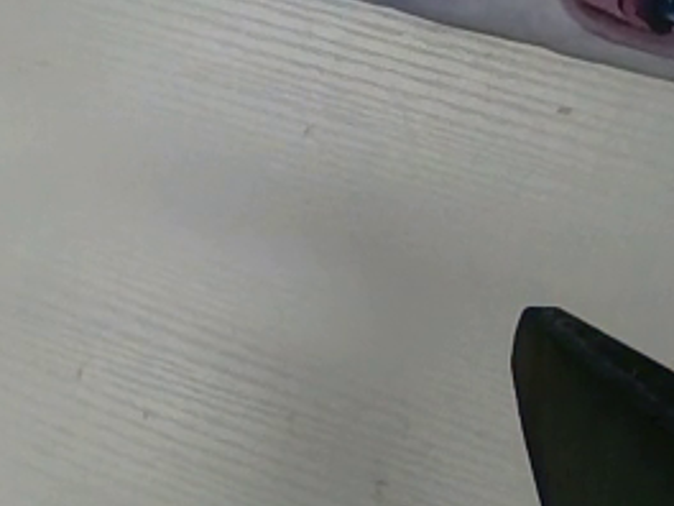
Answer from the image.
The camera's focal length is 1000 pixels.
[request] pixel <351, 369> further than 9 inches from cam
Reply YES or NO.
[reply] YES
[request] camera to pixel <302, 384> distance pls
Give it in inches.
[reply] 12.1 inches.
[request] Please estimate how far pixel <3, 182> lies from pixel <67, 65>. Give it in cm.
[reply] About 4.2 centimeters, straight-line.
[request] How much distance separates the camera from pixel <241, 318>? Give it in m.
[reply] Its depth is about 0.305 meters.
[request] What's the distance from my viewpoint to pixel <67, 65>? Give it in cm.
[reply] Around 30.0 centimeters.
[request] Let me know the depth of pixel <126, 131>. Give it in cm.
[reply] It's 30.1 centimeters away.
